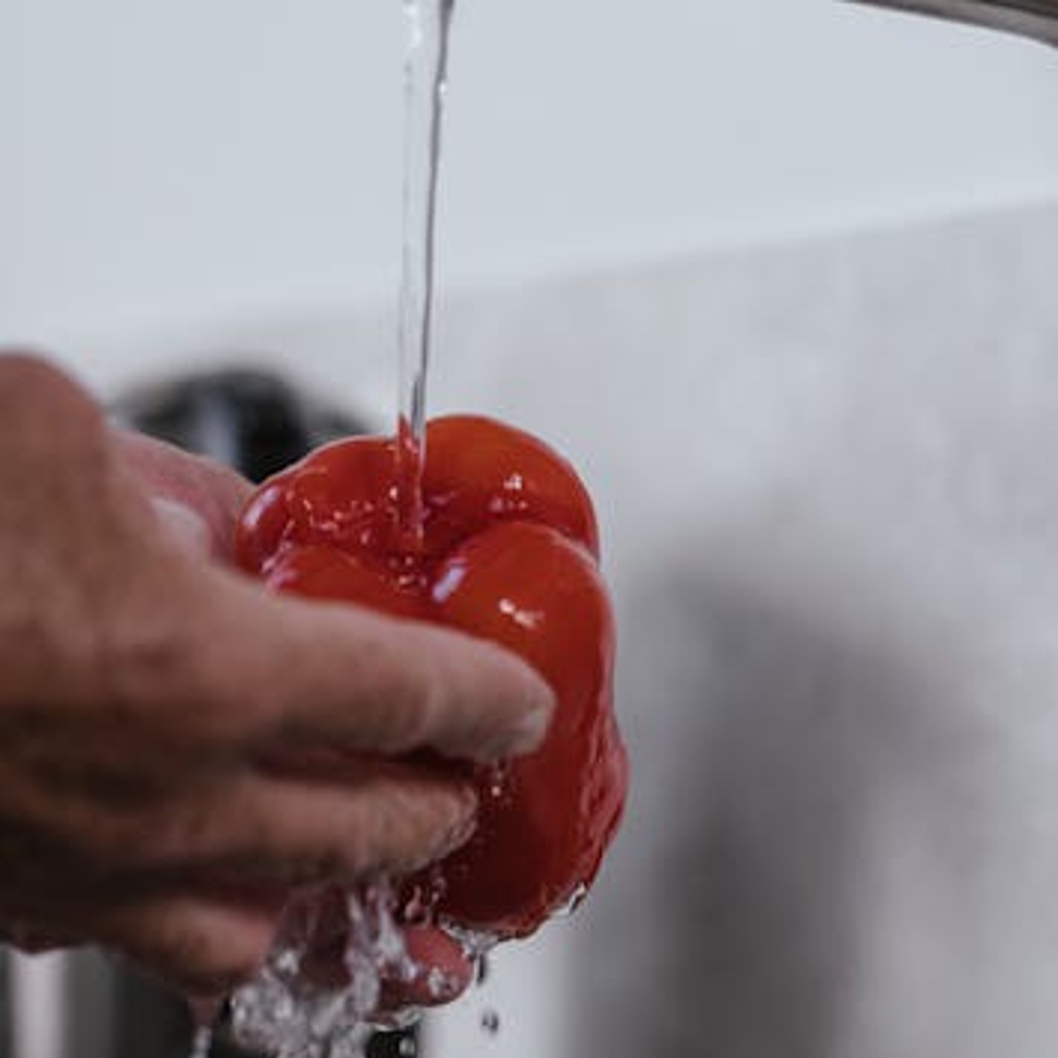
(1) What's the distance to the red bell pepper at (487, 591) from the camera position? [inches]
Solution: 31.1 in.
